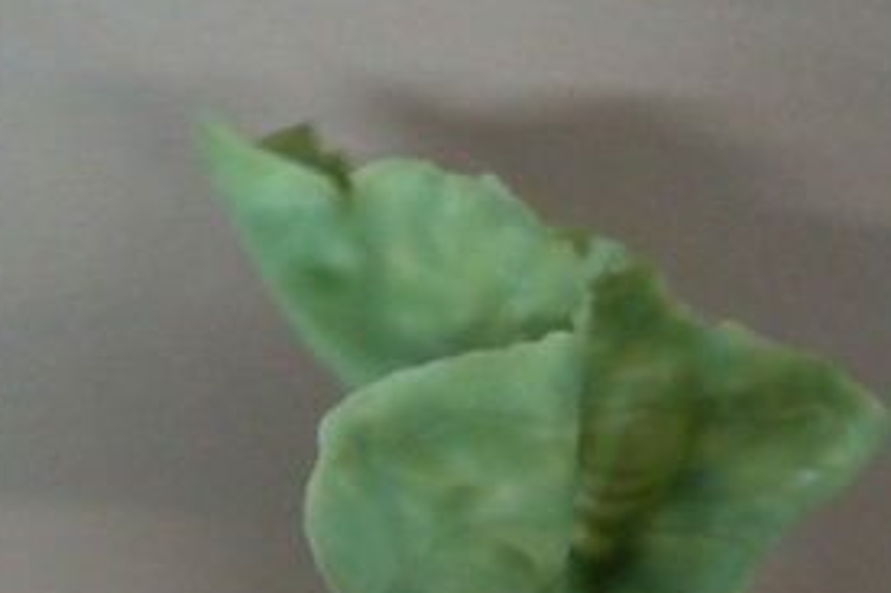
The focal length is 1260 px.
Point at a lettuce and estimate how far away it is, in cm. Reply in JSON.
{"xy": [565, 465], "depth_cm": 14.9}
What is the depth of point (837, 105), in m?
0.223
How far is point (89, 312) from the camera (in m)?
0.235
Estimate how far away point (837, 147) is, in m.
0.227
